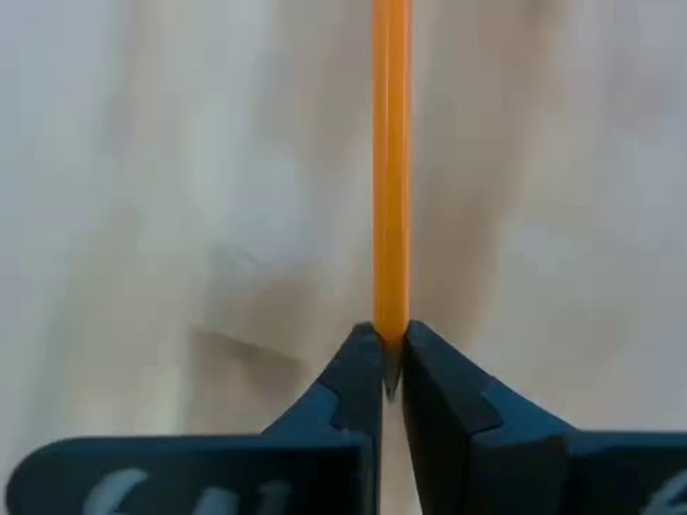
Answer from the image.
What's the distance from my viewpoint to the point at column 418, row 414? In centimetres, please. 8.2 cm.
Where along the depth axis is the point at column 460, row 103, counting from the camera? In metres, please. 0.133 m.
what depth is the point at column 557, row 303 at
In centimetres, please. 13.3 cm.
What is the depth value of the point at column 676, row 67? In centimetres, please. 12.8 cm.
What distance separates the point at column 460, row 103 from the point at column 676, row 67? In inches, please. 2.4 in.
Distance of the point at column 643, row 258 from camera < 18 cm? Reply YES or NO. YES.
